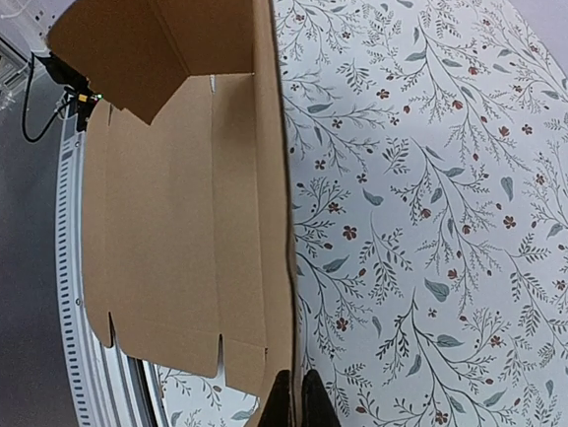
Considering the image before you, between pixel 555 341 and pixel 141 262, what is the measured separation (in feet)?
1.686

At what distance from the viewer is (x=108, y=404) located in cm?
37.7

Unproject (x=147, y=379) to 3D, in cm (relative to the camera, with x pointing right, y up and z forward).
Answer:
(-18.2, -21.8, 38.3)

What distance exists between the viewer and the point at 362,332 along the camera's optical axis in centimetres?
34.8

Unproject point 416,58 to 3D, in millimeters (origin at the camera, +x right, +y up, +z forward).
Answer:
(195, 228, 432)

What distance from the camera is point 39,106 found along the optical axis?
1.929ft

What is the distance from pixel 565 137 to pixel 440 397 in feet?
1.279

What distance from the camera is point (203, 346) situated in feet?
1.164

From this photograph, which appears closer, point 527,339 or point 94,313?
point 527,339

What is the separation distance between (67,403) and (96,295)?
197 mm

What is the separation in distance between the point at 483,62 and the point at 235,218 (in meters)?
0.425

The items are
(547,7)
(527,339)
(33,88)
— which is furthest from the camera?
(33,88)

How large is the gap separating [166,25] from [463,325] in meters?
0.421

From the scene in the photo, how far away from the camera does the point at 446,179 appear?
37.6 centimetres

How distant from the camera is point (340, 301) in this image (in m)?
0.363

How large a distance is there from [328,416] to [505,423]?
0.380 m

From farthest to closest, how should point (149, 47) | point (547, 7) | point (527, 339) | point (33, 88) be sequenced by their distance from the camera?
point (33, 88)
point (547, 7)
point (527, 339)
point (149, 47)

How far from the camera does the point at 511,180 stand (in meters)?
0.357

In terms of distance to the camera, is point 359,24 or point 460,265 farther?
point 359,24

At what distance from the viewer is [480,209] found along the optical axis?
357 millimetres

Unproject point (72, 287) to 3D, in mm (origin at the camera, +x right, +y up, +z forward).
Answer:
(-325, -113, 438)

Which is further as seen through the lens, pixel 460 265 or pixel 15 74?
pixel 15 74

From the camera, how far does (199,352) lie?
35.7 centimetres
